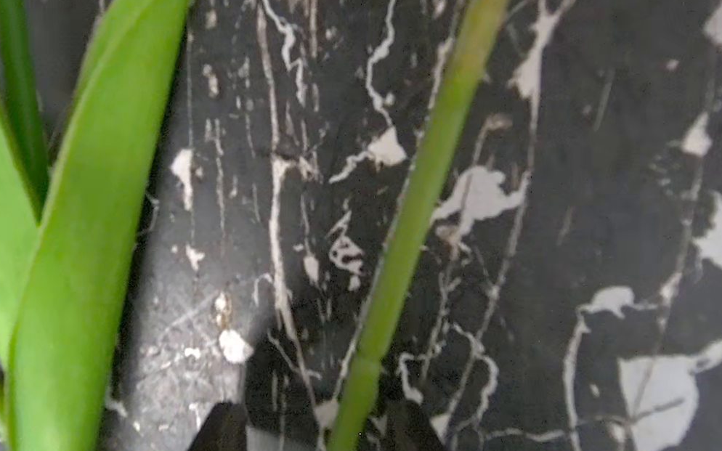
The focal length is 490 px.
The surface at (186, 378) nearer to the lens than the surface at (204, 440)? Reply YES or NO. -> NO.
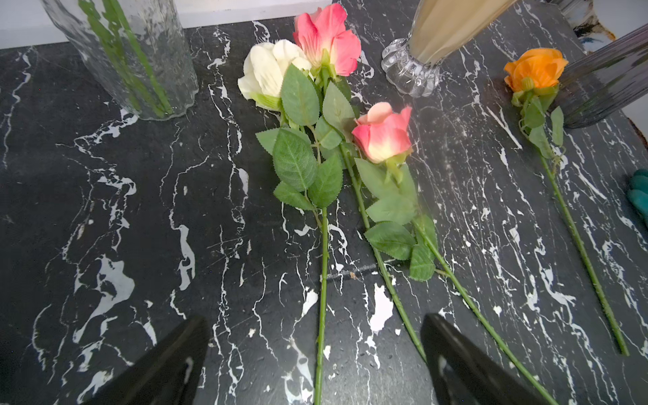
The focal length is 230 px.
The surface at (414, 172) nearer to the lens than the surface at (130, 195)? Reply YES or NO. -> NO.
